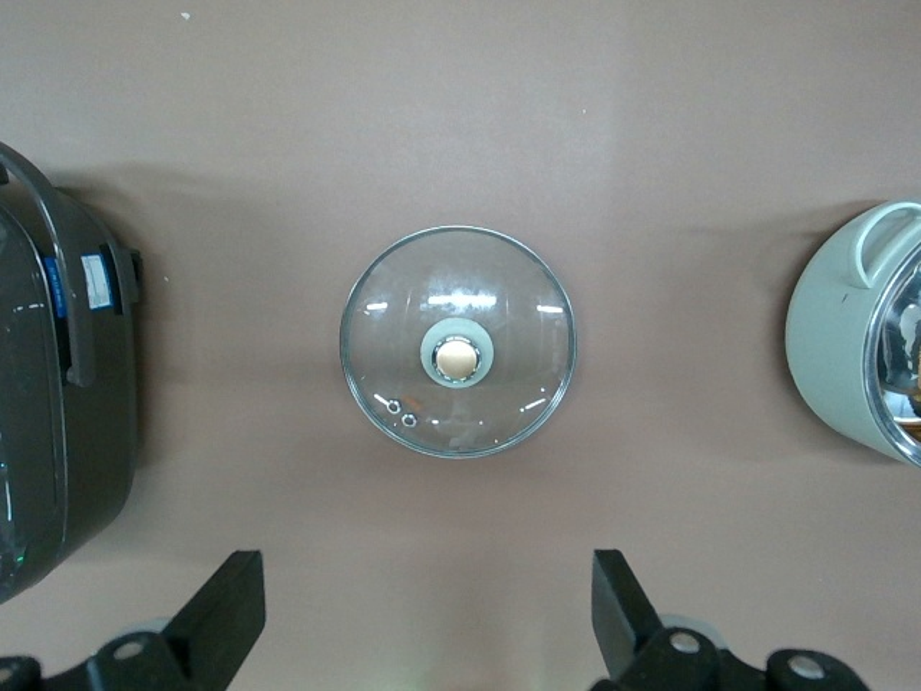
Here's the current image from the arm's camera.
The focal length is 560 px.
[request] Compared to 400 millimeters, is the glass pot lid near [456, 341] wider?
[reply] No.
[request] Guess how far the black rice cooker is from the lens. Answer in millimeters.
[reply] Close to 419 millimeters.
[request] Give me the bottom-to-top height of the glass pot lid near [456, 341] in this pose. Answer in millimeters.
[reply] It stands 61 millimeters high.
